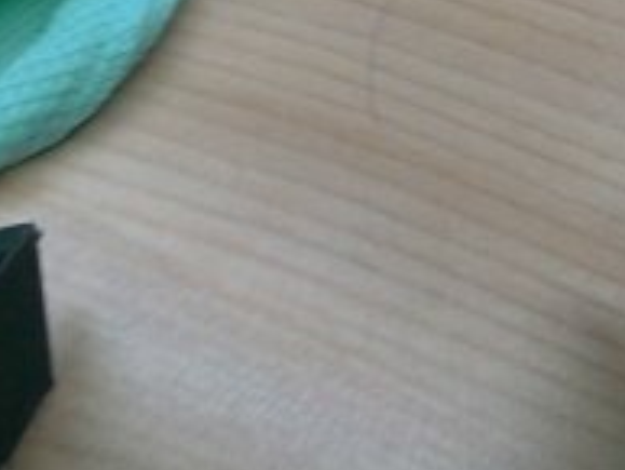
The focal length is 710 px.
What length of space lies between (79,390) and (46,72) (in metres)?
0.050

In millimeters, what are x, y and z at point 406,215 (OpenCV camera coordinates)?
(15, -3, 113)

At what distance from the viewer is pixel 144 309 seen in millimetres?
103

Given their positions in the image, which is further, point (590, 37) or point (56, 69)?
point (590, 37)

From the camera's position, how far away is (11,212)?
109 mm

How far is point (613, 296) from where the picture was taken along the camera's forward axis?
0.109 meters

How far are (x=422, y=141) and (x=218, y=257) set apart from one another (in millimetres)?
40

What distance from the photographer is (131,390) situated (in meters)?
0.098

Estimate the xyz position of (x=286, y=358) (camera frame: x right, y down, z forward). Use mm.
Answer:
(-4, 18, 102)

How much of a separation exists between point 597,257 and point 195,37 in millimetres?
78

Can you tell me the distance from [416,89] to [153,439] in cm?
7.2

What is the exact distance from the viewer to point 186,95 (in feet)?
0.395

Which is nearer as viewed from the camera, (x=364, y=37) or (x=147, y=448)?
(x=147, y=448)

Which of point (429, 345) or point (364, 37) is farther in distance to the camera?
point (364, 37)

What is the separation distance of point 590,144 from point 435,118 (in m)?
0.027

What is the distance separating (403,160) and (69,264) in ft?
0.182

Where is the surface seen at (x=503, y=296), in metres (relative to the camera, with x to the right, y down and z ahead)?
(0.029, 0.009, 0.108)

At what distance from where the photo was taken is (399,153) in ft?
0.387

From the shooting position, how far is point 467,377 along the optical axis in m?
0.102

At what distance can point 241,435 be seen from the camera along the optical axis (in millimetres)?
97

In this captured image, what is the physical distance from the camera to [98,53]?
0.114 m
